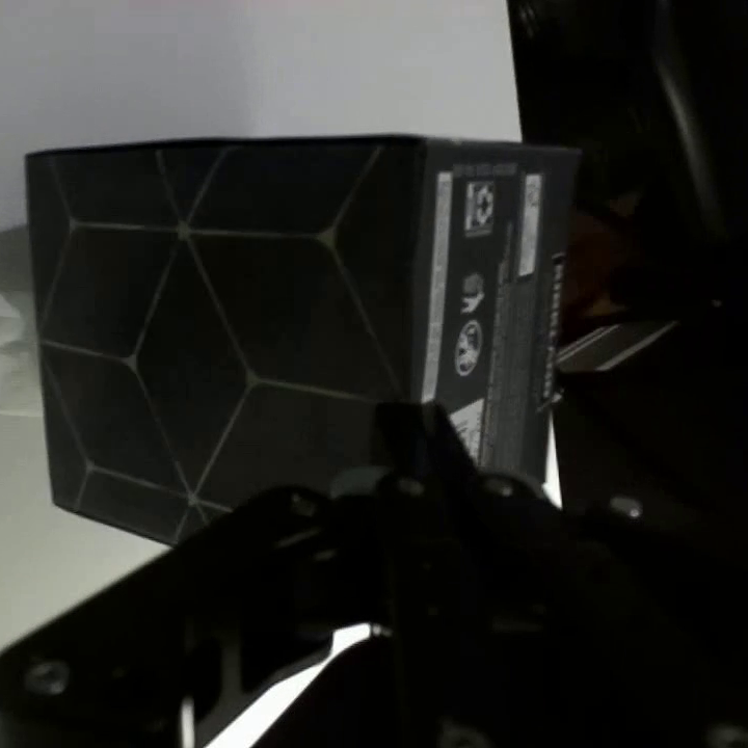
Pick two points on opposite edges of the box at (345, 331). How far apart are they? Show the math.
Actual size ≈ 16.0 cm
Edge pixels: (38, 350), (557, 319)
Size in pixels = √((557 − 38)² + (350 − 319)²) = 520 px
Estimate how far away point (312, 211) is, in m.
0.172
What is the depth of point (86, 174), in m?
0.212
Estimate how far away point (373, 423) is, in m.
0.169
